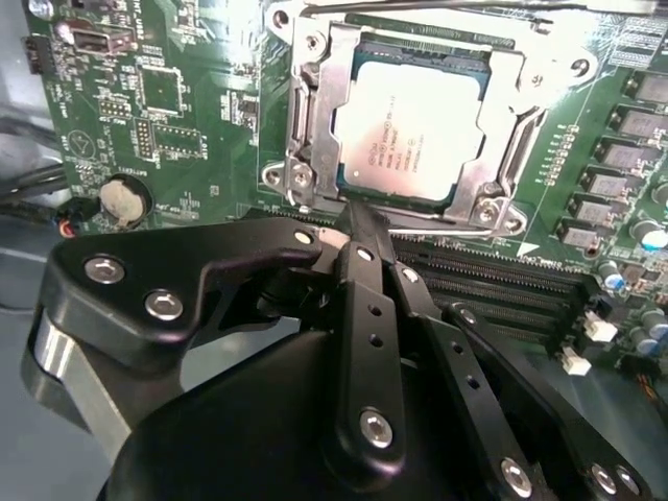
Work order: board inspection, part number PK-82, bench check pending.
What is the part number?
The part number is PK-82.

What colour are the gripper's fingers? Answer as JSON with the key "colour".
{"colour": "black"}

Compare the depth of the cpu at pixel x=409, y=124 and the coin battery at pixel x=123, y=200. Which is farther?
coin battery

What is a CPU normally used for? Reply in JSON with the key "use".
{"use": "processing instructions and running programs in a computer"}

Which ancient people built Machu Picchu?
The Inca

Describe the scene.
A black mechanical gripper with metal screws reaches over a green computer circuit board. A processor sits in a metal frame near the top, with a row of long dark slots below it. A round coin battery is on the left, and various small components line the right side.

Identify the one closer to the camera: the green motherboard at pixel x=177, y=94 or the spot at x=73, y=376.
spot at x=73, y=376

